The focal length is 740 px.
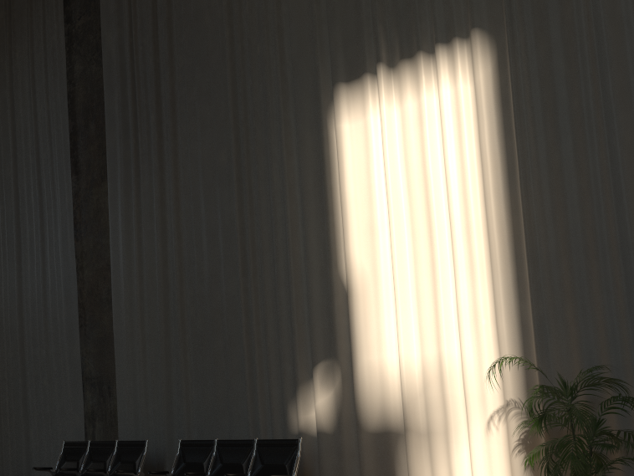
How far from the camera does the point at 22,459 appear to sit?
11509mm

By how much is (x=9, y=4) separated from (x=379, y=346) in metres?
9.46

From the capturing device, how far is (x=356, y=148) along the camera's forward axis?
25.5 ft

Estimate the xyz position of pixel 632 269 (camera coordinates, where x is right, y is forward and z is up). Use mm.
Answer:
(2491, 5833, -254)

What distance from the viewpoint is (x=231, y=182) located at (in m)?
8.95

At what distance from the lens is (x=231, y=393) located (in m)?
8.53

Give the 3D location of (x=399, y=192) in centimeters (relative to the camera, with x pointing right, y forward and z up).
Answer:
(81, 736, 43)

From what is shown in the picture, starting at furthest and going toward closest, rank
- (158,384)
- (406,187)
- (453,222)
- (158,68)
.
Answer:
(158,68), (158,384), (406,187), (453,222)

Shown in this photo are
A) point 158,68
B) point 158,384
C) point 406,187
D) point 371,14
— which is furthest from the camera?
point 158,68

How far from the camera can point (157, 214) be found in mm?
9689

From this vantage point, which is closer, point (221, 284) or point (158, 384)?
point (221, 284)

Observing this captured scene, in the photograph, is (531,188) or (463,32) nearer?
(531,188)

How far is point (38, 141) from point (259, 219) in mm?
5263

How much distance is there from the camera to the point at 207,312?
8.96 metres

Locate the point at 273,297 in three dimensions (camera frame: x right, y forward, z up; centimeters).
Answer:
(-49, 829, -67)

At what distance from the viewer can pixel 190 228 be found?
935 cm

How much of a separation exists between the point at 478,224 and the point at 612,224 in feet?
3.98

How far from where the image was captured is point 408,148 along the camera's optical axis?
7.31 meters

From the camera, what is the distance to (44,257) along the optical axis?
11546 millimetres

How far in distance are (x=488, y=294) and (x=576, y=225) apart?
98cm

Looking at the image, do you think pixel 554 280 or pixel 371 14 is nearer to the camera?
pixel 554 280

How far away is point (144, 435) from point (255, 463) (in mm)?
2912

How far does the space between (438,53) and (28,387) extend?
833 centimetres
